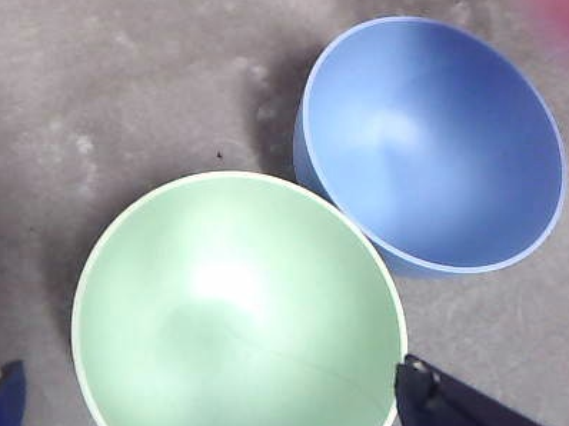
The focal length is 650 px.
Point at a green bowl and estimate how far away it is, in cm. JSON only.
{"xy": [239, 342], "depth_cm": 35.4}
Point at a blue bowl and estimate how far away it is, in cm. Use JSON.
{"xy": [435, 143], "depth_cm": 40.5}
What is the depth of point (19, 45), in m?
0.39
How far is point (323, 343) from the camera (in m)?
0.34
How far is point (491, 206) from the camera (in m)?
0.37
